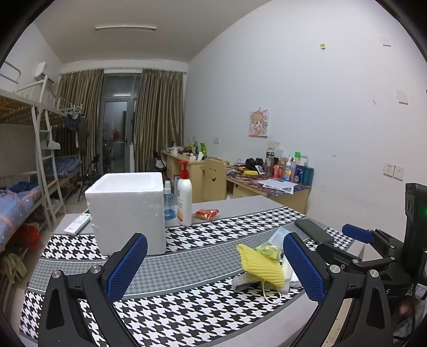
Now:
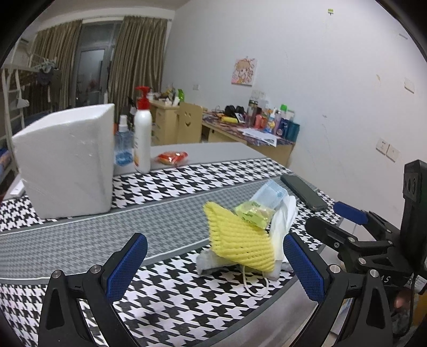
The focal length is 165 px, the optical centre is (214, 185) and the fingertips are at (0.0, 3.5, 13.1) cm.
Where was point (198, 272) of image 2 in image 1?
[233, 289]
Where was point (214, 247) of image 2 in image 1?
[244, 267]
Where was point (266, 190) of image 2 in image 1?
[277, 234]
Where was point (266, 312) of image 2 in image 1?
[279, 314]
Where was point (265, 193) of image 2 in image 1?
[277, 236]
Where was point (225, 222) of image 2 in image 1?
[249, 254]
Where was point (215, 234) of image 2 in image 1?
[243, 260]
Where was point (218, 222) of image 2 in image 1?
[245, 254]
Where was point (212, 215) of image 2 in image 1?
[241, 251]
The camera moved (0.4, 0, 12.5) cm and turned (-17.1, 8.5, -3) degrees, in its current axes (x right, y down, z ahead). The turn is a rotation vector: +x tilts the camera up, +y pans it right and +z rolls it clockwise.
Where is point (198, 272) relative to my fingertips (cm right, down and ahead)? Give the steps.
In image 1: (233, 289)
Lens distortion: too large to triangulate
Depth by eye: about 17.5 cm
Right of the camera: about -2.0 cm
Down from the camera: about 10.3 cm
Offset = (right, down, depth) - fingertips = (-2.0, 10.3, 17.5) - (0.0, 3.5, 13.1) = (-2.0, 6.8, 4.4) cm
Between the fingers? no
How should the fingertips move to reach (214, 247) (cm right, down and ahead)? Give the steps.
In image 1: (244, 267)
Lens distortion: too large to triangulate
Depth by eye: about 13.0 cm
Right of the camera: about 0.0 cm
Down from the camera: about 5.1 cm
Offset = (right, down, depth) - fingertips = (0.0, 5.1, 13.0) - (0.0, 3.5, 13.1) = (0.0, 1.6, -0.1) cm
Between the fingers? maybe
